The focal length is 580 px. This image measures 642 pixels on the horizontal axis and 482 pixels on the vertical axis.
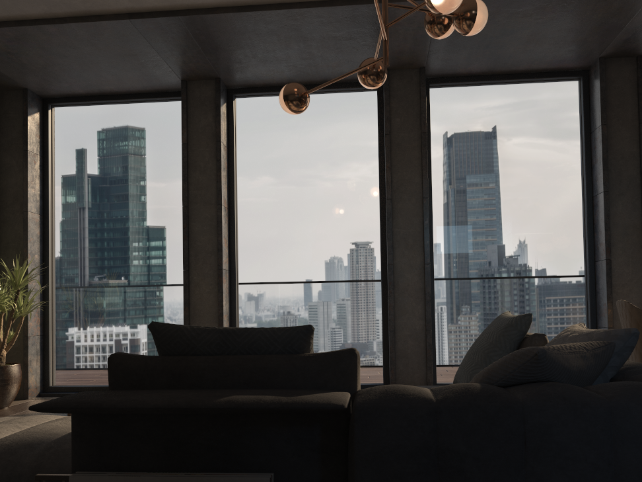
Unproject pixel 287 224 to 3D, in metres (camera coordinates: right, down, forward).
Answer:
(-0.33, -0.16, 5.74)

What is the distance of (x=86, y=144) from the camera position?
604 centimetres

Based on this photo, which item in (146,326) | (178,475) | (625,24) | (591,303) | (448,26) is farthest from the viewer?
(146,326)

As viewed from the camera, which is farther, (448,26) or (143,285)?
(143,285)

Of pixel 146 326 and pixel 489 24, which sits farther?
pixel 146 326

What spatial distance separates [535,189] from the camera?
5.55m

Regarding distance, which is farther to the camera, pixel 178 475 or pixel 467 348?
pixel 467 348

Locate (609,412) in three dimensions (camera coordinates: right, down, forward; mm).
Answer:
(706, 417, 1389)

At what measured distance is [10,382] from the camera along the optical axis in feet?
16.2

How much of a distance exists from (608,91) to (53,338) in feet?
18.9

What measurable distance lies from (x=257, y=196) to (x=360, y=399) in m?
4.45

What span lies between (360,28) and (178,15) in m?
1.39

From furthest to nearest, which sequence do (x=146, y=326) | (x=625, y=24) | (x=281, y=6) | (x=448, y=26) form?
(x=146, y=326) > (x=625, y=24) > (x=281, y=6) > (x=448, y=26)

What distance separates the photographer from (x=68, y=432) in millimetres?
2135

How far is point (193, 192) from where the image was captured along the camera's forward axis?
5591 mm

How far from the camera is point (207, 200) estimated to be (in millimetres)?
5566

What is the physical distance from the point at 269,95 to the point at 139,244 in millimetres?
1963

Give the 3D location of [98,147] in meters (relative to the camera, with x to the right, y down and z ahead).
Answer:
(-2.25, -0.94, 6.02)

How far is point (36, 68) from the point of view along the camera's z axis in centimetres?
539

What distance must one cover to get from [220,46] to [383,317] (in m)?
2.78

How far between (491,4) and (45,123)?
439cm

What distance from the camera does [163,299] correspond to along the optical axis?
18.9 ft

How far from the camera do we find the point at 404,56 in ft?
17.2
